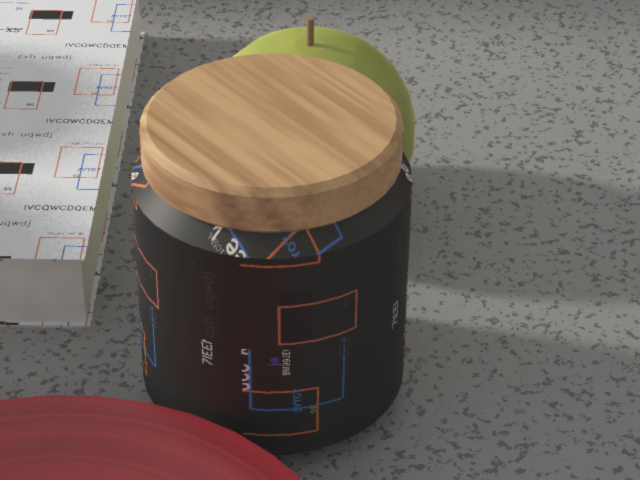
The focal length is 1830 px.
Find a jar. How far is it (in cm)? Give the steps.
Location: (273, 248)
Endpoints: (259, 446), (277, 54)
Apparent size = √((277 - 259)² + (446 - 54)²) = 392 px
Physical size ≈ 11.7 cm
Distance from the camera = focal length · physical size / apparent size = 1830 · 11.7 / 392 = 54.6 cm
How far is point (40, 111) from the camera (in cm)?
65.3
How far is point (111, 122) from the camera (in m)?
0.65
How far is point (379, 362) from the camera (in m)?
0.54
